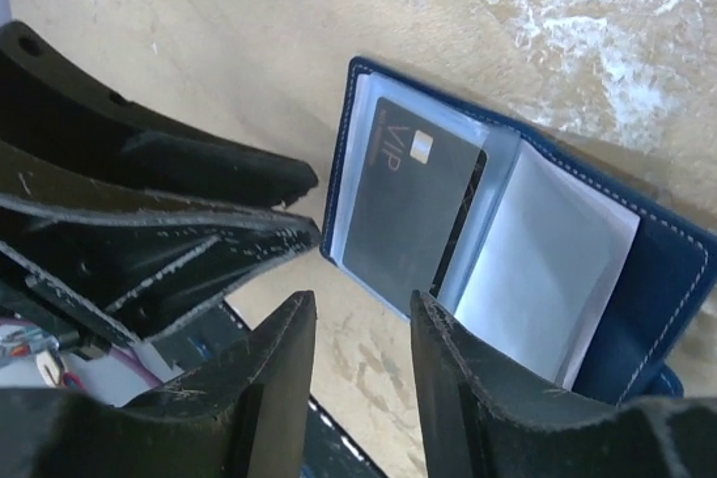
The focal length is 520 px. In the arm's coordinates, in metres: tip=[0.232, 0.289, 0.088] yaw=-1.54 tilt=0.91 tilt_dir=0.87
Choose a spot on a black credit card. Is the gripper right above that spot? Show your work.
Black credit card: pixel (420, 172)
Where the gripper would land: (474, 250)
Offset right in the image ≈ -0.025 m
Offset up in the image ≈ 0.026 m
Image right, in the arm's axes = (cos(yaw), sin(yaw)) = (cos(-1.54), sin(-1.54)) = (0.031, -1.000)
Image up, in the arm's axes = (-sin(yaw), cos(yaw)) = (1.000, 0.031)
Move = offset right × image right + offset up × image up = -0.025 × (0.031, -1.000) + 0.026 × (1.000, 0.031) = (0.025, 0.026) m
New position = tip + move = (0.232, 0.289) + (0.025, 0.026) = (0.257, 0.315) m
Length of the move = √(0.025² + 0.026²) = 0.036 m
Lined up (within 0.02 m)? 0.036 ≥ 0.02, so no
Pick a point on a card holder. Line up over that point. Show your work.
Card holder: pixel (675, 263)
Where the gripper would land: (474, 250)
Offset right in the image ≈ 0.069 m
Offset up in the image ≈ 0.017 m, ignoring height (the point only appears below the landing spot because of the viewpoint)
Image right, in the arm's axes = (cos(yaw), sin(yaw)) = (cos(-1.54), sin(-1.54)) = (0.031, -1.000)
Image up, in the arm's axes = (-sin(yaw), cos(yaw)) = (1.000, 0.031)
Move = offset right × image right + offset up × image up = 0.069 × (0.031, -1.000) + 0.017 × (1.000, 0.031) = (0.019, -0.068) m
New position = tip + move = (0.232, 0.289) + (0.019, -0.068) = (0.251, 0.221) m
Length of the move = √(0.019² + (-0.068)²) = 0.071 m
Lined up before moving (within 0.02 m)? 0.071 ≥ 0.02, so no
